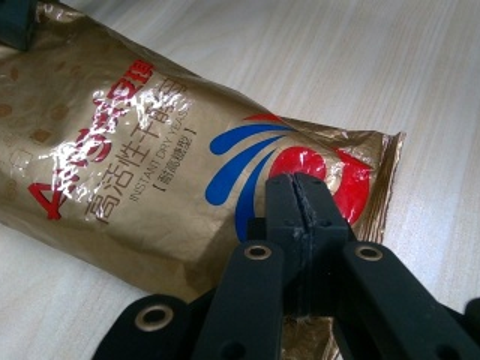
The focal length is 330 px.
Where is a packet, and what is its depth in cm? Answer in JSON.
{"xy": [113, 153], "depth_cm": 11.0}
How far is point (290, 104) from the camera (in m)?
0.157
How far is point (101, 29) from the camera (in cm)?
13.4
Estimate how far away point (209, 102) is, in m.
0.121
